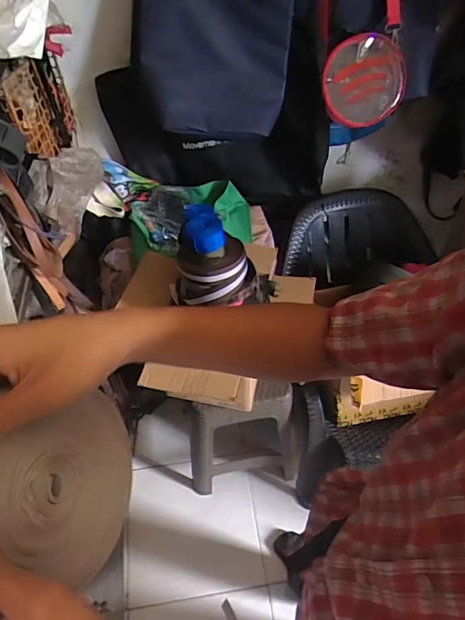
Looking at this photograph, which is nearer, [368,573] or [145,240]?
[368,573]

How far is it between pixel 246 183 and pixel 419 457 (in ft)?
3.850

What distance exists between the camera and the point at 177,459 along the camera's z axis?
155.8cm

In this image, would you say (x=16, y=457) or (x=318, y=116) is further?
(x=318, y=116)

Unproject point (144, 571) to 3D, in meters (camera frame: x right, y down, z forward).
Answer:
(-0.259, 0.772, 1.302)

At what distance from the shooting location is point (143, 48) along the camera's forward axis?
1.017 m

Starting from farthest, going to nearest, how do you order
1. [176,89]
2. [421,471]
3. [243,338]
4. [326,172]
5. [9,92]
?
1. [326,172]
2. [176,89]
3. [9,92]
4. [243,338]
5. [421,471]

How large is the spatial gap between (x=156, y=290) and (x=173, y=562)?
0.831m

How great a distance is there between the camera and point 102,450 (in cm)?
30.6

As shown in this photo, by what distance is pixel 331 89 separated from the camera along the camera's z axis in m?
1.117

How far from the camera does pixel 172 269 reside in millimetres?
1124

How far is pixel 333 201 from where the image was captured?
54.20 inches

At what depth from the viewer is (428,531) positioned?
0.274 metres

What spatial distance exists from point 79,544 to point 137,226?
1.099m

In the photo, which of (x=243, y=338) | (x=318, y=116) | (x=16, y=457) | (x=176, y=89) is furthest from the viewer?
(x=318, y=116)

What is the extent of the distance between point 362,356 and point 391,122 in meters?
1.256

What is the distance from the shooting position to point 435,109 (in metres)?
1.345

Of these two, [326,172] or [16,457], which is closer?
[16,457]

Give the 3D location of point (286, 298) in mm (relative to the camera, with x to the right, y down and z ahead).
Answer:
(133, -29, 1087)

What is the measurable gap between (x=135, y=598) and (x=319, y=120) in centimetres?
144.8

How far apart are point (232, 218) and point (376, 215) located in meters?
0.473

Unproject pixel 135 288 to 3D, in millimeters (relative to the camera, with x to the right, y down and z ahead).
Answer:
(-237, -54, 1084)

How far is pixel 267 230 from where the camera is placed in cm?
135.9
